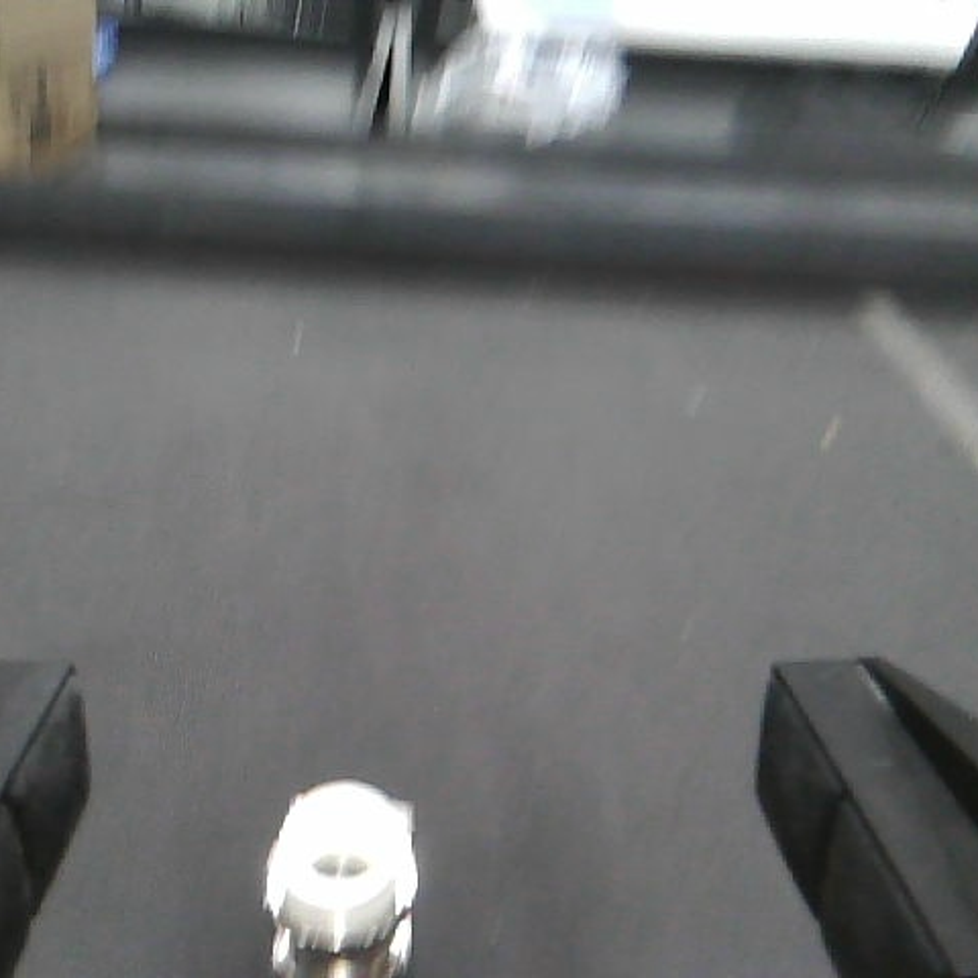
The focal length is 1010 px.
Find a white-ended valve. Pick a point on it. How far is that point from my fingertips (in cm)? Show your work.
Where the fingertips would meet: pixel (415, 708), depth ≈ 12.0 cm
White-ended valve: pixel (343, 866), depth ≈ 33.1 cm
Ahead = object depth - fingertip depth = 33.1 - 12.0 = 21.1 cm
Right of the fingertips ≈ -2.3 cm
Down from the fingertips ≈ 10.4 cm
Distance = sqrt(ahead^2 + right^2 + down^2) = sqrt(21.1^2 + (-2.3)^2 + 10.4^2) = 23.6 cm
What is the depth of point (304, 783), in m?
0.464
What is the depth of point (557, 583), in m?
0.579
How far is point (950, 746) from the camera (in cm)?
10.1
